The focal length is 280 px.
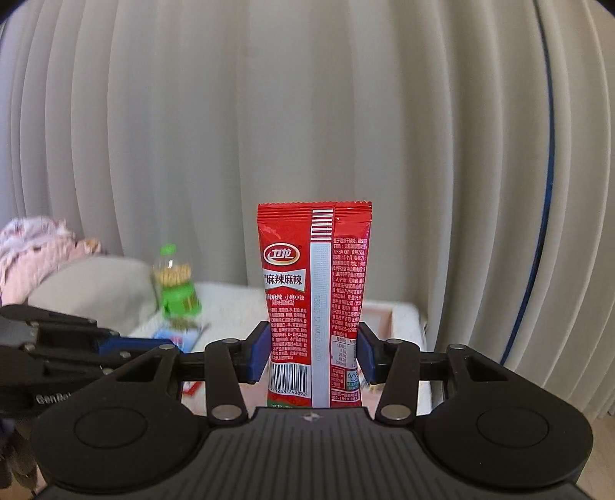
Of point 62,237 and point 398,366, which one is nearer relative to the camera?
point 398,366

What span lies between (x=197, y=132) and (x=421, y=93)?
466mm

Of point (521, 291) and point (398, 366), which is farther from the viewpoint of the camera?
point (521, 291)

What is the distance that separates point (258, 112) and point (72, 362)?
54.8cm

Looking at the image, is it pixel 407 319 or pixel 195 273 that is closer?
pixel 407 319

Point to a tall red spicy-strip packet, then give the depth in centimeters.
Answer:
(313,277), 11.9 centimeters

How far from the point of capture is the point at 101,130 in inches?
21.38

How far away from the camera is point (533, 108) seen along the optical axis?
1.094ft

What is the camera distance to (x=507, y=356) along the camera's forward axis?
475 millimetres

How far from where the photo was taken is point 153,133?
0.57 meters

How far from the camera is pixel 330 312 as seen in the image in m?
0.12

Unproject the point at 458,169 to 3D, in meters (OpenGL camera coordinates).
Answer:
(0.263, 0.152, -0.437)

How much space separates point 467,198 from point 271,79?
0.43m

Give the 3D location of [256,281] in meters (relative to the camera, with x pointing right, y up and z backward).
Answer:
(-0.116, -0.057, -0.674)

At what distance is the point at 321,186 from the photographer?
56.6cm

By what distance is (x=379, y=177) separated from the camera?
52.1 cm

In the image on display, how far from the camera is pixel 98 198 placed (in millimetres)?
598

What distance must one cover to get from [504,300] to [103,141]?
97.6 centimetres
